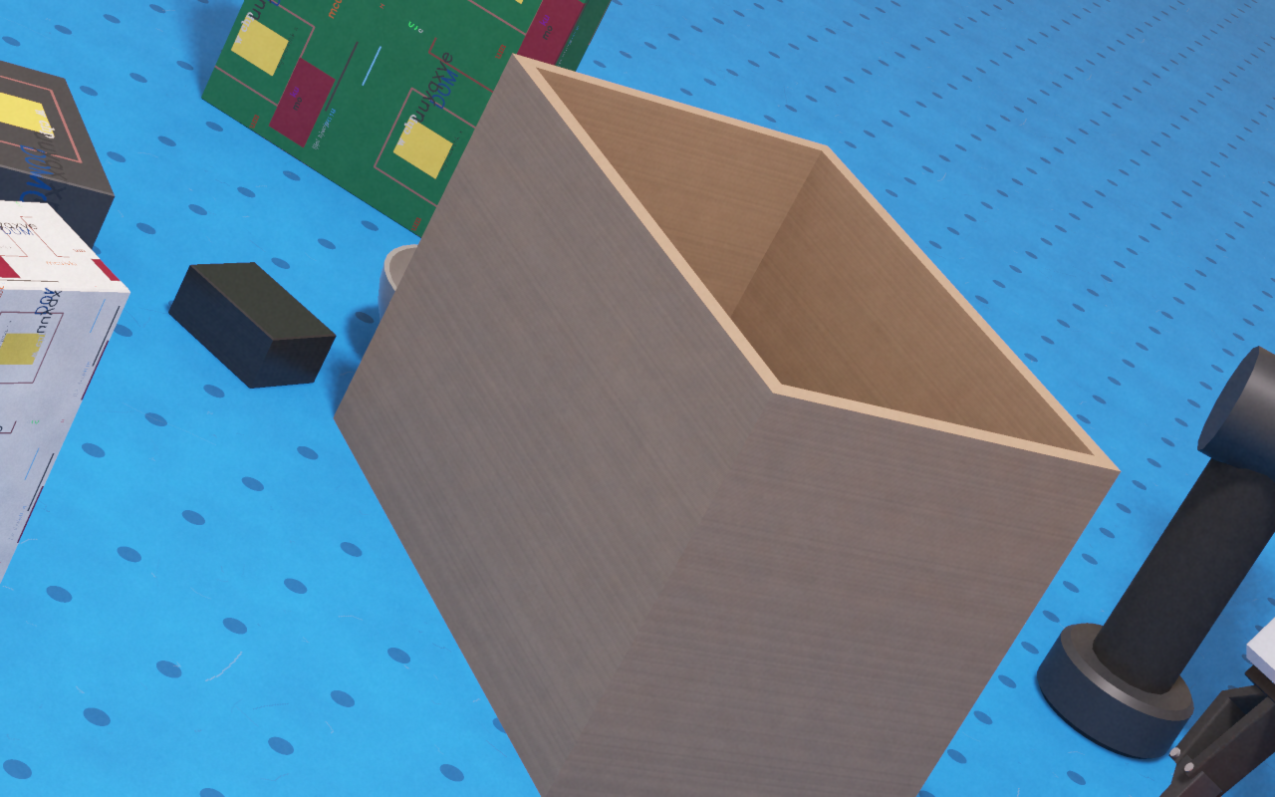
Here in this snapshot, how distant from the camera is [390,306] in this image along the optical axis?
1.408m

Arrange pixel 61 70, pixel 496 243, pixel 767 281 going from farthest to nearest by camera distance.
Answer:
1. pixel 61 70
2. pixel 767 281
3. pixel 496 243

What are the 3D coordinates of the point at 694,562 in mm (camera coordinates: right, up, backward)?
(24, -69, -1171)

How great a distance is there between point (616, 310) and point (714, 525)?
0.416 ft

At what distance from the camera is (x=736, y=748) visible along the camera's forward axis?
1.248m

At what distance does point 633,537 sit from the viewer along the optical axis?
1.197 meters

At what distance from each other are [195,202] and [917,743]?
21.86 inches

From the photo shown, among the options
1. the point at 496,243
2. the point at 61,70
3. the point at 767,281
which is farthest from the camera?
the point at 61,70

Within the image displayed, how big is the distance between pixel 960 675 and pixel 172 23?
0.794m

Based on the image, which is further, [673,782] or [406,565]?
[406,565]

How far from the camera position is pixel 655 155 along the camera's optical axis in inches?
55.60

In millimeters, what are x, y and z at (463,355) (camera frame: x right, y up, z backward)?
(-84, 21, -1341)

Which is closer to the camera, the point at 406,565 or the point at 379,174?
the point at 406,565

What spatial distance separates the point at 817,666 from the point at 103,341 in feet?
1.178

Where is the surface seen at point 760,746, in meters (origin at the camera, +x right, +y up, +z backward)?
(0.056, -0.158, -1.254)

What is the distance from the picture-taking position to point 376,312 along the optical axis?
5.168 ft

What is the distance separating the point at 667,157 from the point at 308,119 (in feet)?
1.196

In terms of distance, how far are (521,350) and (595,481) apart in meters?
0.099

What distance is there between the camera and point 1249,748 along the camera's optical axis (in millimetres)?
1199

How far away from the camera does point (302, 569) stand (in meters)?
1.291

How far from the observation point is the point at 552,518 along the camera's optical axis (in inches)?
49.26

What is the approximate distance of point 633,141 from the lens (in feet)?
4.598
